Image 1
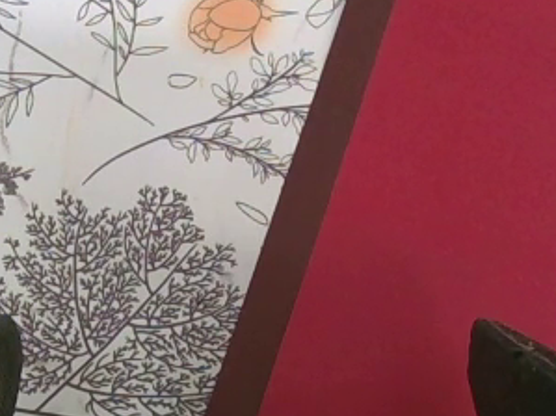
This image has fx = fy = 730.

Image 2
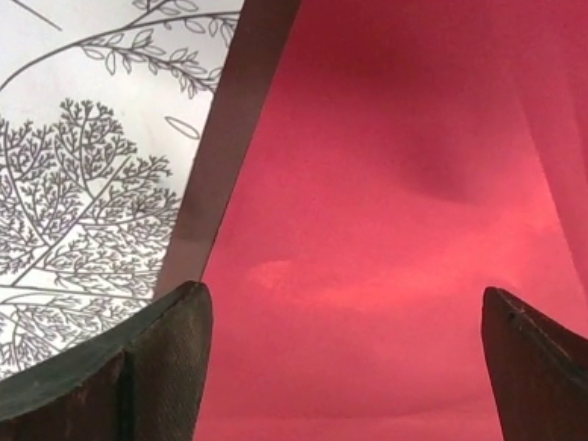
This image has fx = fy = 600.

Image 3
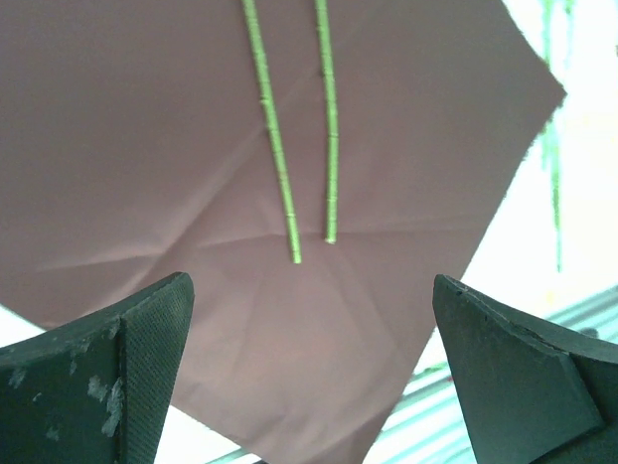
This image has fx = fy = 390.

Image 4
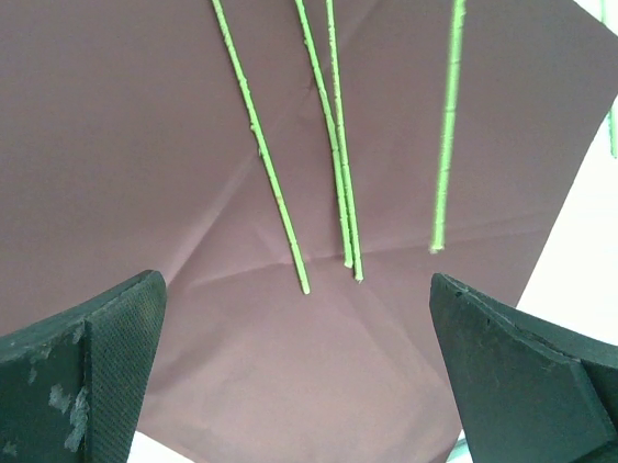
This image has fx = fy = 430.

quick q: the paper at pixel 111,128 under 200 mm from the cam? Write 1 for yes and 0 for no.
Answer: 0
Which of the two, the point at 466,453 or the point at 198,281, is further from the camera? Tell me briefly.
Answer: Looks like the point at 466,453.
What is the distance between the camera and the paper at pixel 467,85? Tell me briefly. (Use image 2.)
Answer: Close to 144 mm.
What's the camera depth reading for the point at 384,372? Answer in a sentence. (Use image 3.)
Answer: It's about 369 mm away.
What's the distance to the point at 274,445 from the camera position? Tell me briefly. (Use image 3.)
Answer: 312 mm from the camera.
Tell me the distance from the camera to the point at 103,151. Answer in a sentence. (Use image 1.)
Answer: I'd estimate 179 mm.
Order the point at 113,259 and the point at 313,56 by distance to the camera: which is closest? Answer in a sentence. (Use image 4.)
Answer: The point at 113,259 is closer.
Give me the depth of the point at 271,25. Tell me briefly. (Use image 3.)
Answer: Somewhere near 313 mm.
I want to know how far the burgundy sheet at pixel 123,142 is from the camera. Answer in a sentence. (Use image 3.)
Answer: I'd estimate 258 mm.
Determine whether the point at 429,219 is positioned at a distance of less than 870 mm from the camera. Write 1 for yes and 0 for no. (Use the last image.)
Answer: 1
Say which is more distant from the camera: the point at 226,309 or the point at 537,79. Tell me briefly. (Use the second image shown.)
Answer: the point at 226,309
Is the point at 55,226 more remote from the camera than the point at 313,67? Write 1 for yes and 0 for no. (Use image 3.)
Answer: 0
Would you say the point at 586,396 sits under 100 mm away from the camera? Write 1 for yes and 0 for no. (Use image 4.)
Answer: 1
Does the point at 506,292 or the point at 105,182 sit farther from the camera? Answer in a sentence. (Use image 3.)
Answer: I think the point at 506,292.
